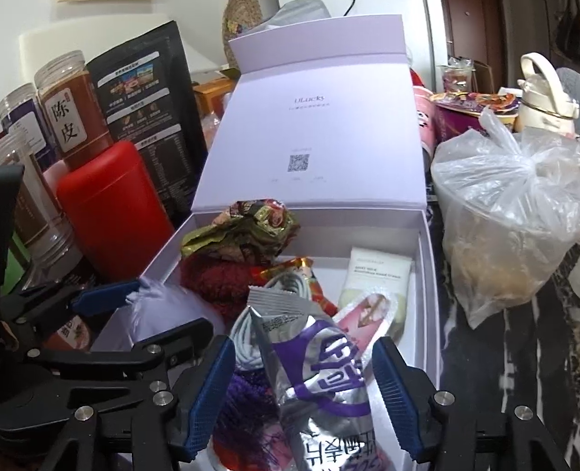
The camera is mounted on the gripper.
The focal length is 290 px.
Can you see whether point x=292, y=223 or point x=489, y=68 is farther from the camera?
Point x=489, y=68.
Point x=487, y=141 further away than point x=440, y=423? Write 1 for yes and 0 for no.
1
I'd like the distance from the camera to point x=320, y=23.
Roughly 28.4 centimeters.
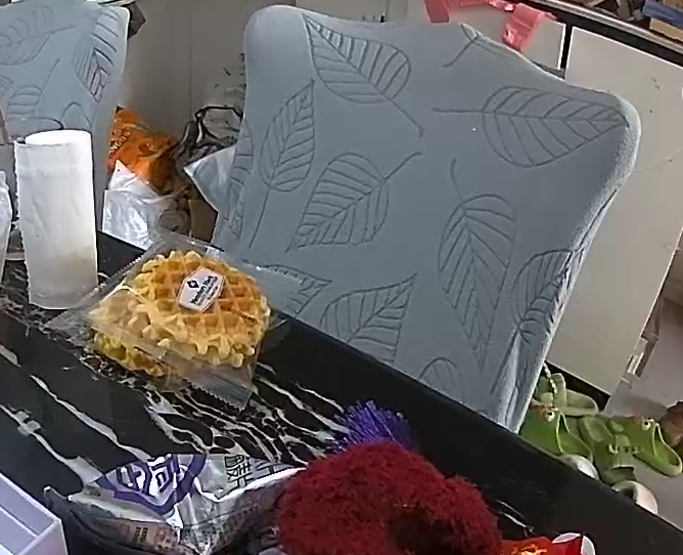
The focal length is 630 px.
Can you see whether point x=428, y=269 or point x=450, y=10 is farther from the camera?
Point x=450, y=10.
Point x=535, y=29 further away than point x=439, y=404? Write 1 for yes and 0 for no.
1
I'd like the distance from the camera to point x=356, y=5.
Roughly 166.1 centimeters.
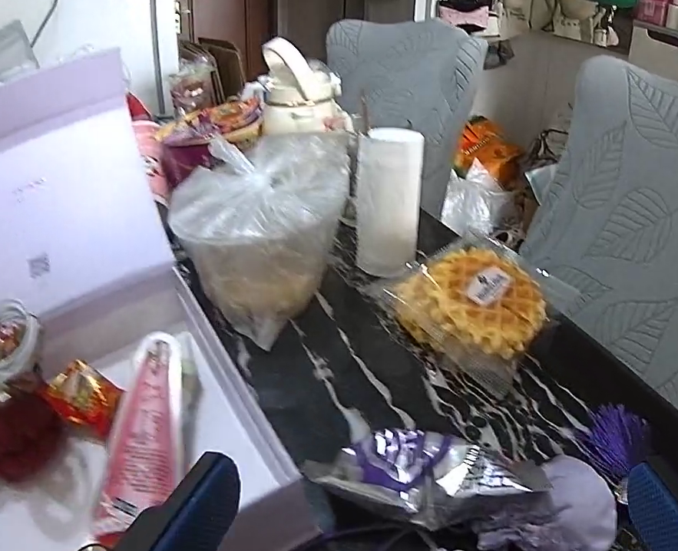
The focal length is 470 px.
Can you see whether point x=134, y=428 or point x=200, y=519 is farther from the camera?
Point x=134, y=428.
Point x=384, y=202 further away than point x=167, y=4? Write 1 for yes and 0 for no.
0
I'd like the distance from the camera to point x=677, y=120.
Roughly 47.0 centimeters.
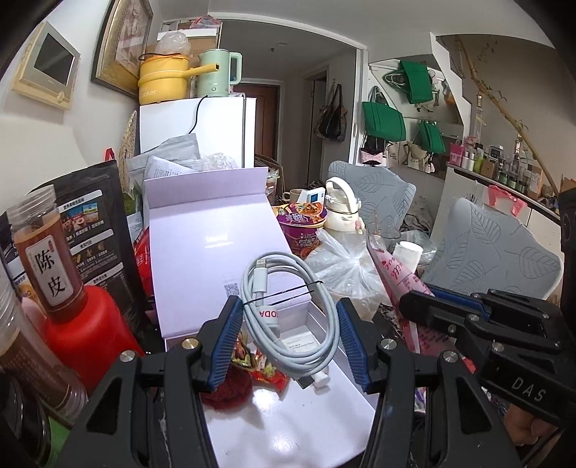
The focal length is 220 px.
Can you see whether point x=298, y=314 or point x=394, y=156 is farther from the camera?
Point x=394, y=156.
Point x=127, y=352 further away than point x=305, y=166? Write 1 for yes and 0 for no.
0
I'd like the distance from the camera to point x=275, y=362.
Roughly 10.2 centimeters.
